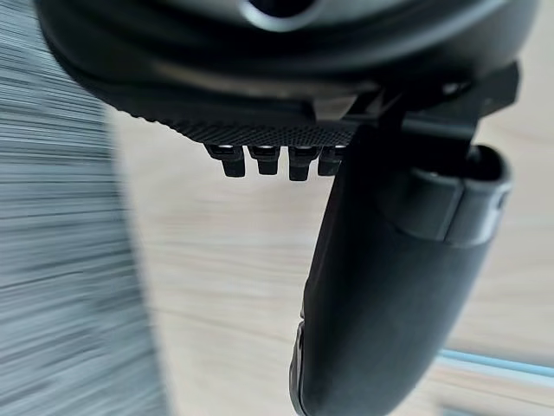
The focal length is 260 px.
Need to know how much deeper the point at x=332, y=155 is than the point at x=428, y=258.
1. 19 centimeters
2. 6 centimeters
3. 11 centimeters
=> 2
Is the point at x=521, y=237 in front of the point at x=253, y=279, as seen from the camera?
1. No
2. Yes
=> 2
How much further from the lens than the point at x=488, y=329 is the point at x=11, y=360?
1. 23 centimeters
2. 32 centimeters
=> 1
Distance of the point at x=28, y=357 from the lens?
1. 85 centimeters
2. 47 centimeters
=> 2
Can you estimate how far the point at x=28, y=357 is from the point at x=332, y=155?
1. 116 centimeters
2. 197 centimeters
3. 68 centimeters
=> 3
